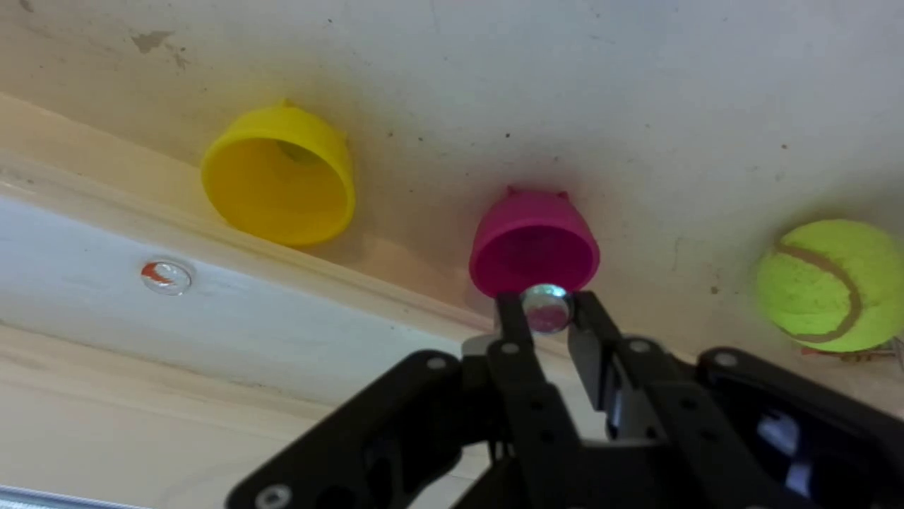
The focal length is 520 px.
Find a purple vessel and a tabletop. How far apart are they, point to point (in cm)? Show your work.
Purple vessel: pixel (527, 211), depth ≈ 22.0 cm
Tabletop: pixel (679, 113), depth ≈ 21.8 cm
Difference in the image plane ≈ 7.5 cm
Depth difference = 22.0 - 21.8 = 0.2 cm
Distance = √(difference in the image plane² + depth difference²) = √(7.5² + 0.2²) = 7.5 cm
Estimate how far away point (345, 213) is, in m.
0.21
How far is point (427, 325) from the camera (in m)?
0.21
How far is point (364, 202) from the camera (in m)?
0.25
